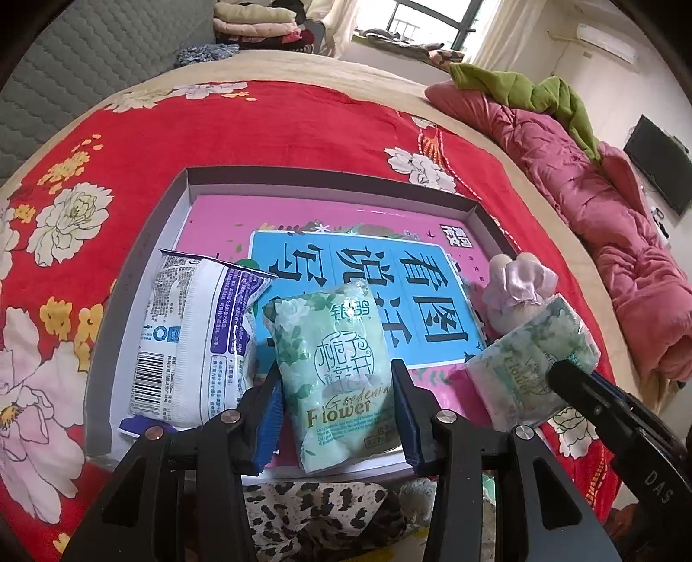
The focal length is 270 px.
<question>How far are the shallow grey box at (328, 177) and the leopard-print cloth at (320, 509) from each other (millimetres)? No need to be exact. Leave out the unit.</question>
<answer>234</answer>
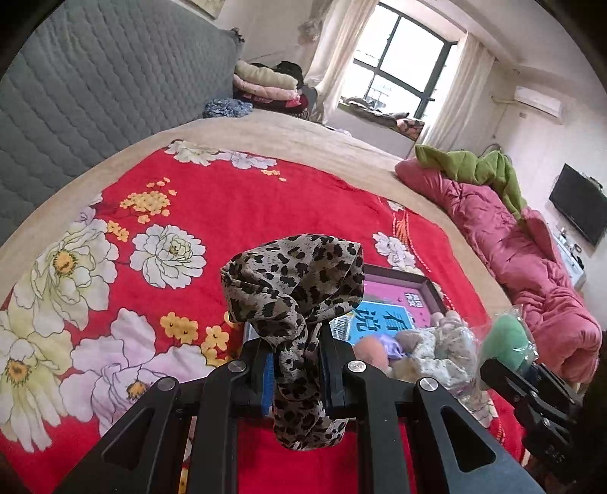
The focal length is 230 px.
<question>How far are the leopard-print scrunchie at (292, 281) and the red floral blanket at (235, 205) from each other (millimetres)? No need to be exact. Leave out the unit.</question>
<answer>334</answer>
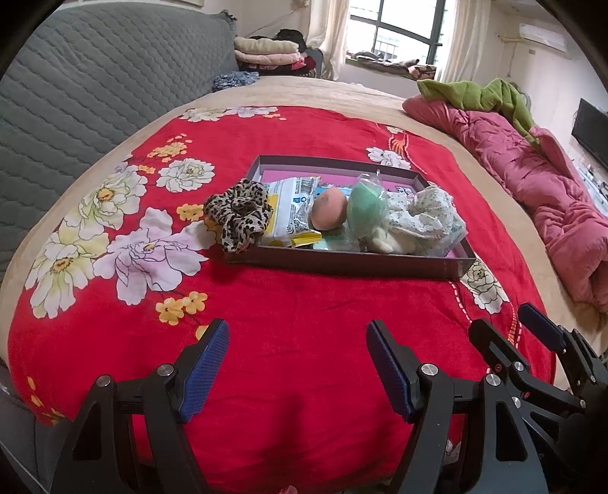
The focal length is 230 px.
<question>How far are the shallow dark tray at (342, 262) and the peach ball at (329, 209) from each other (millimetres)? No need to be exact. Leave out the unit.</question>
<answer>55</answer>
